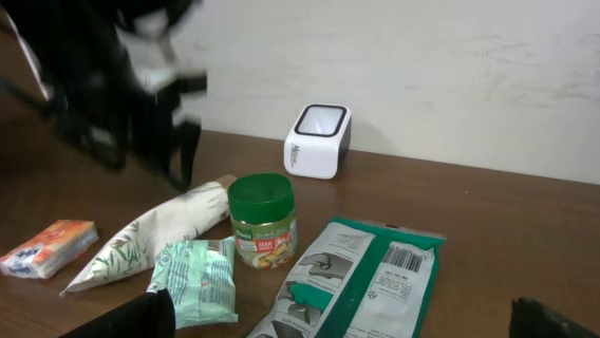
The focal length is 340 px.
Suppose the picture is shown in a mirror. Does the green package located at <194, 262> then appear on the left?

No

Is a leftward sweep from the image centre the one that risks meeting the green package located at <194, 262>?

Yes

